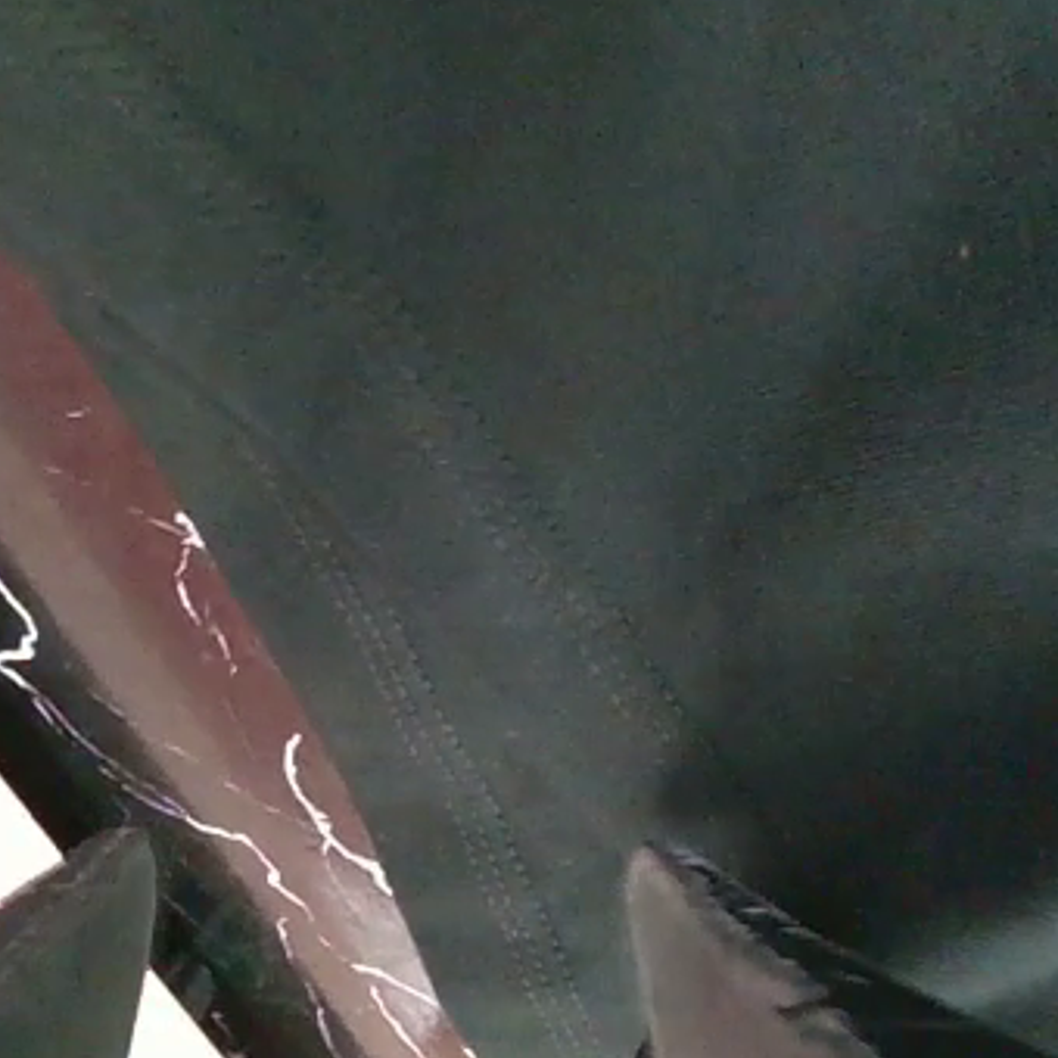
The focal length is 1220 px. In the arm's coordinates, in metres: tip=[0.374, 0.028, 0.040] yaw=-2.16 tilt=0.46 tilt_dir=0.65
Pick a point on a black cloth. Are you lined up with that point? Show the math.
Black cloth: at (782, 415)
Going straight down, the gripper lands at: (476, 738)
Error right in the image: about 0.031 m
Error up in the image: about 0.057 m
Image right, in the arm's axes = (cos(yaw), sin(yaw)) = (cos(-2.16), sin(-2.16)) = (-0.556, -0.831)
Image up, in the arm's axes = (-sin(yaw), cos(yaw)) = (0.831, -0.556)
Move = error right * image right + error up * image up = 0.031 * (-0.556, -0.831) + 0.057 * (0.831, -0.556) = (0.030, -0.057) m
New position = tip + move = (0.374, 0.028) + (0.030, -0.057) = (0.404, -0.029) m
Length of the move = sqrt(0.030^2 + (-0.057)^2) = 0.064 m
Lined up (within 0.02 m)? 0.064 >= 0.02, so no
